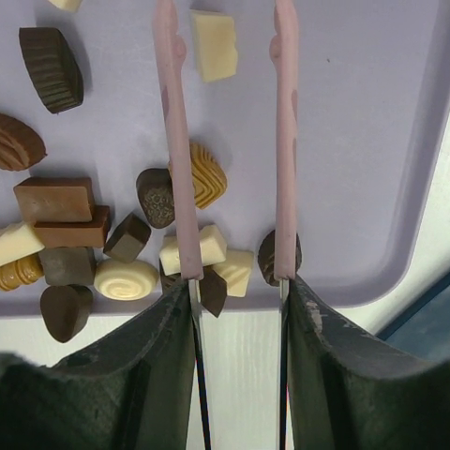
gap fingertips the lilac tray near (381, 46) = 13.1 cm
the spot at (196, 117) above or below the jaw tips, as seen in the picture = above
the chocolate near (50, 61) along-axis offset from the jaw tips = 8.1 cm
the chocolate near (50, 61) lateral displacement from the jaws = left: 7.9 cm
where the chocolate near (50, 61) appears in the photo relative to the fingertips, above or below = above
